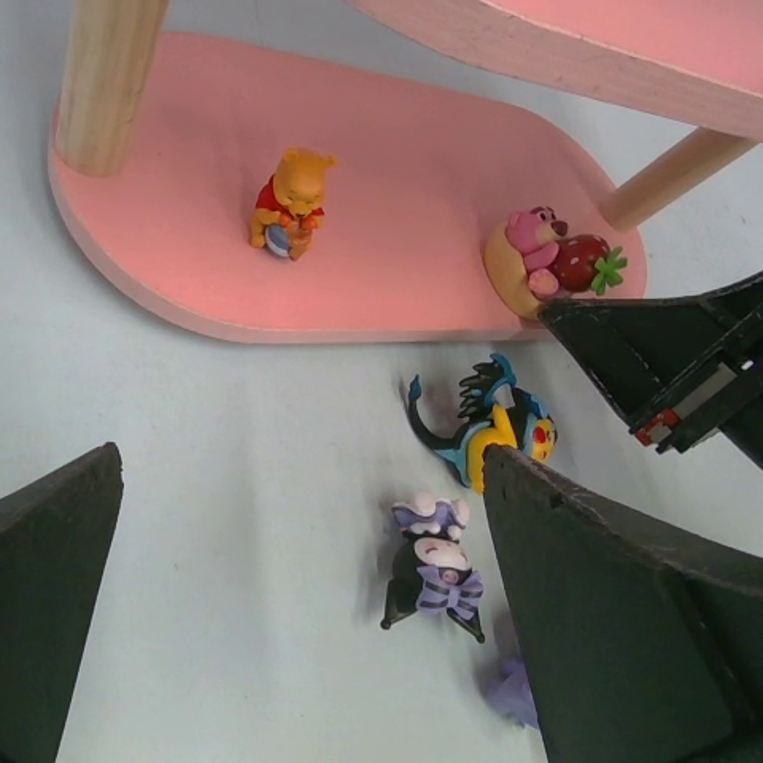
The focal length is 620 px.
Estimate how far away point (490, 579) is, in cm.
31.4
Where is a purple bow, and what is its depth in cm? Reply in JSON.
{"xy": [461, 596], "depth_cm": 26.5}
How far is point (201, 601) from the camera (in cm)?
24.9
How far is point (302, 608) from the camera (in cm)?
26.7
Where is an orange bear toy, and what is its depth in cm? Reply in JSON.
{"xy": [288, 205], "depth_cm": 26.9}
